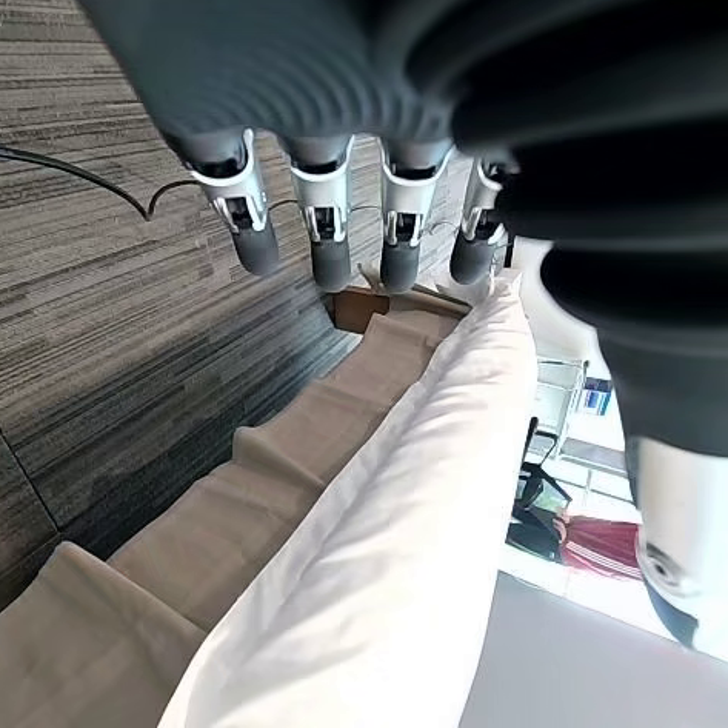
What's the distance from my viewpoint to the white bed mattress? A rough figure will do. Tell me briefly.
Depth: 51 centimeters.
